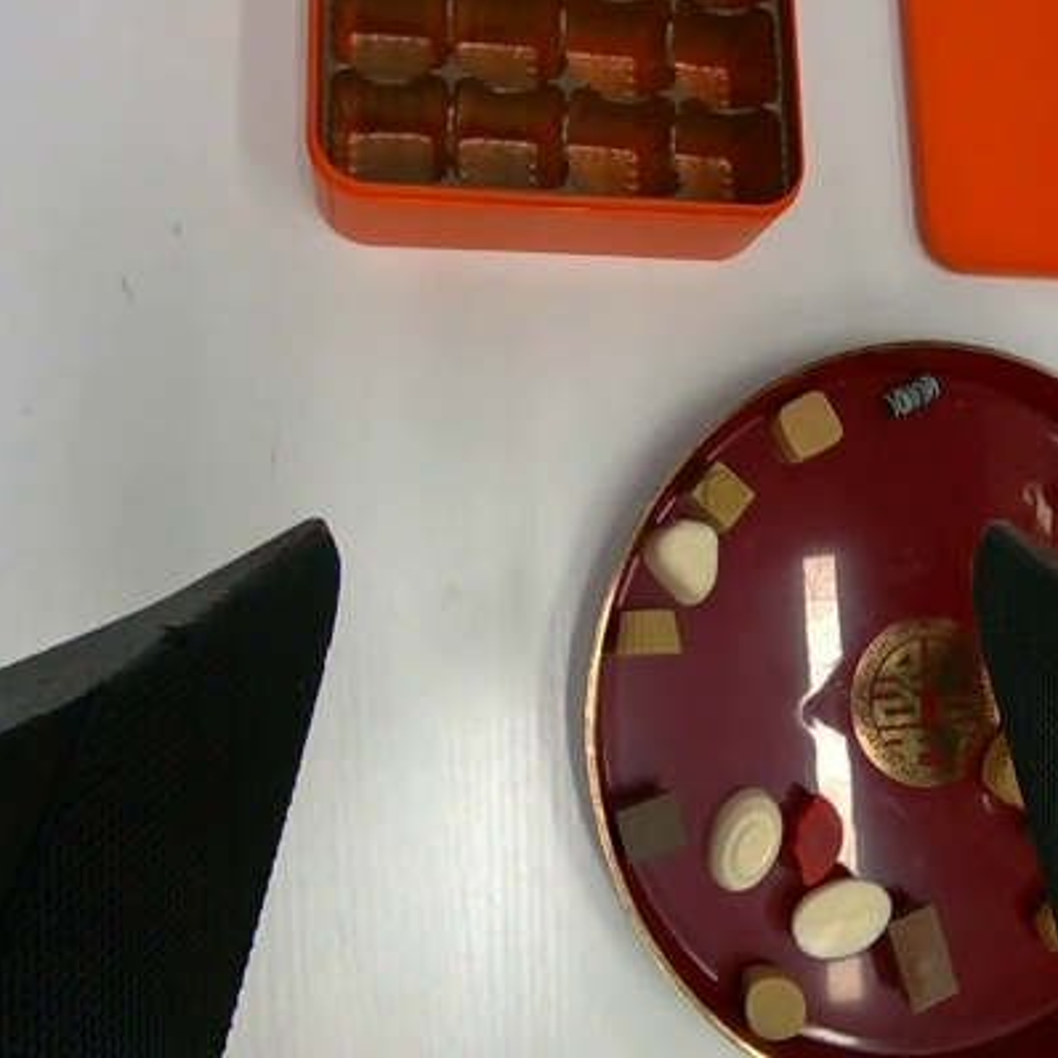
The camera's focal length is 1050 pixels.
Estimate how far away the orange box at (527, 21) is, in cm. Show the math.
Real size ≈ 18.4 cm
Edges: (309, 21), (793, 21)
Size in the image = 793 - 309 = 484 px
Distance = focal length · real size / size in the image = 1050 · 18.4 / 484 = 39.9 cm
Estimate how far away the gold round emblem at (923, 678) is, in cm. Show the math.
Real size ≈ 6.9 cm
Edges: (923, 618), (923, 785)
Size in the image = 785 - 618 = 167 px
Distance = focal length · real size / size in the image = 1050 · 6.9 / 167 = 43.4 cm
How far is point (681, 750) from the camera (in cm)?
40.8
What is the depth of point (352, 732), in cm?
38.2
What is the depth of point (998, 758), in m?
0.430
